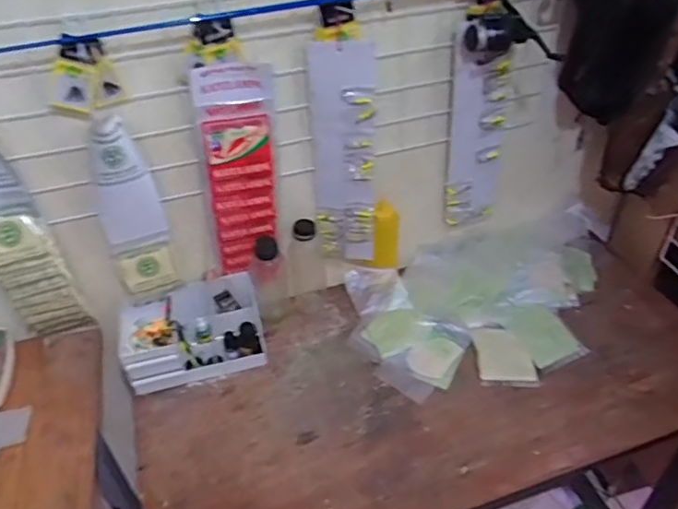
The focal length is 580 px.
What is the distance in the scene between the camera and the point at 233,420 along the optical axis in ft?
3.076

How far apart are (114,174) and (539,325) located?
30.12 inches

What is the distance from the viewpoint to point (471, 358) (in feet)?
3.344

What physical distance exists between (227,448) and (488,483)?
1.303 ft

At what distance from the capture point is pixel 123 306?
1016 mm

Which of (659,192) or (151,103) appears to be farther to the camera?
(659,192)

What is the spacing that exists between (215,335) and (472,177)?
1.808 feet

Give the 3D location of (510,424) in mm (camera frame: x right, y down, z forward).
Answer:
(275, 272, 934)

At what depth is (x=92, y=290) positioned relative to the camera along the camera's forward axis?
987mm

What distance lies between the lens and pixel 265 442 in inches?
35.44

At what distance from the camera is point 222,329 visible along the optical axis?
1.006 m

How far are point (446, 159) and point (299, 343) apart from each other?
1.410 ft

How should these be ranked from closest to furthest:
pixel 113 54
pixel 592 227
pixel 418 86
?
1. pixel 113 54
2. pixel 418 86
3. pixel 592 227

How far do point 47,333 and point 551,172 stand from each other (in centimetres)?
96.1

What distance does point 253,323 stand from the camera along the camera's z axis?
1011 mm

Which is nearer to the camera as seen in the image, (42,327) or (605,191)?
(42,327)

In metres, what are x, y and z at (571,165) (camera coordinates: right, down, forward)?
(0.440, -0.169, 1.103)

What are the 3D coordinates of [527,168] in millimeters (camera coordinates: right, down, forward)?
(366, -168, 1133)

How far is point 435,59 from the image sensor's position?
94.1 centimetres

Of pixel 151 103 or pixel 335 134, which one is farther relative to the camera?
pixel 335 134

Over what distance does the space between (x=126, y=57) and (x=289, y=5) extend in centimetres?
22.7

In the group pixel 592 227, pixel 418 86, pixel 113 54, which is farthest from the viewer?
pixel 592 227

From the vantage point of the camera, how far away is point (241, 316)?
101.1 cm
